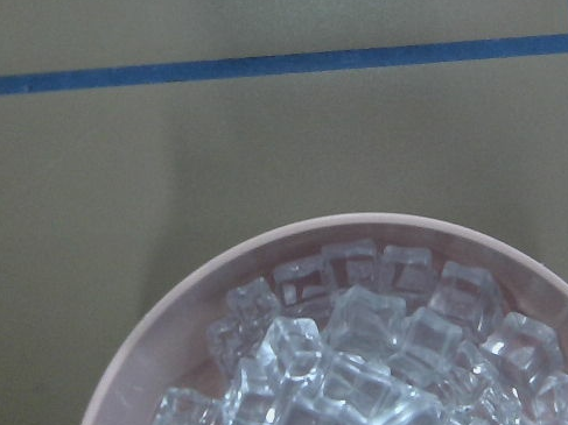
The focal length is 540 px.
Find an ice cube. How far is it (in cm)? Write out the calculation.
Pixel: (408, 277)
Edge pixels: (378, 277), (436, 281)
Size in the image = sqrt((436 - 378)^2 + (281 - 277)^2) = 58 px
Real size ≈ 2.4 cm
Depth = focal length * real size / size in the image = 540 * 2.4 / 58 = 22.3 cm
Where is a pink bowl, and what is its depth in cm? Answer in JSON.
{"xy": [165, 353], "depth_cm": 20.9}
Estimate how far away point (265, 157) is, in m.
0.28
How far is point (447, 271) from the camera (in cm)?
22.2
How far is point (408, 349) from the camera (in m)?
0.22
